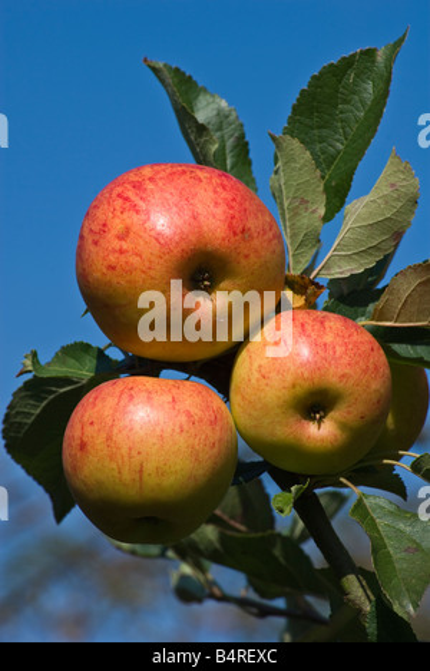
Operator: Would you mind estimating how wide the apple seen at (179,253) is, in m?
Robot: ~0.072 m
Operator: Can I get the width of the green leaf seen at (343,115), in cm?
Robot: ~3.3 cm
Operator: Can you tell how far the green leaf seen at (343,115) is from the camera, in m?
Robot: ~0.522 m
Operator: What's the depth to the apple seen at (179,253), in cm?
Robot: ~46.4 cm
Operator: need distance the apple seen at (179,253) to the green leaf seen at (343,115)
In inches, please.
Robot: ~4.0 in
